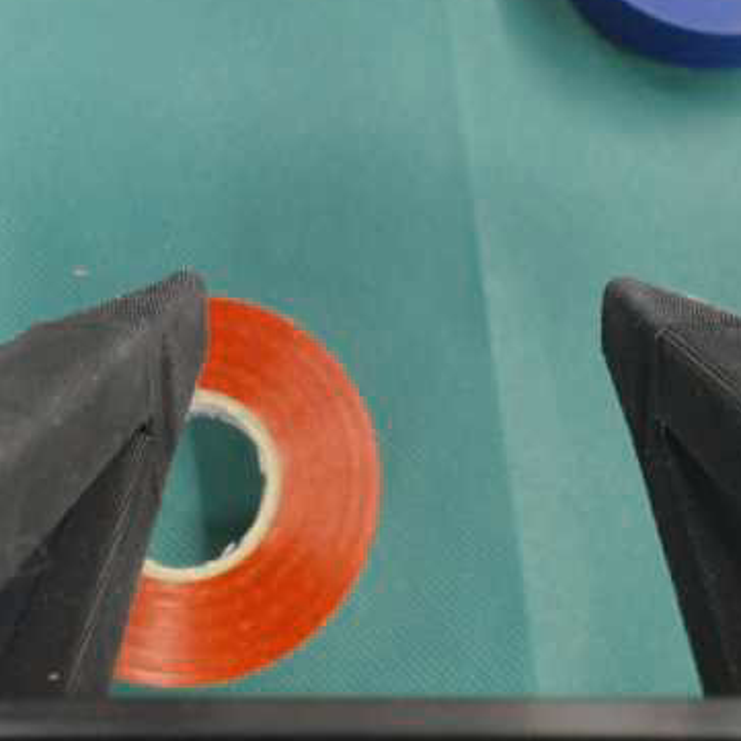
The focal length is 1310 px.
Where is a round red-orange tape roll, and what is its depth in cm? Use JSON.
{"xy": [212, 622], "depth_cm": 24.3}
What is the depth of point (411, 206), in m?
0.288
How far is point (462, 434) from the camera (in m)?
0.273
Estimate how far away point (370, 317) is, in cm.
28.0
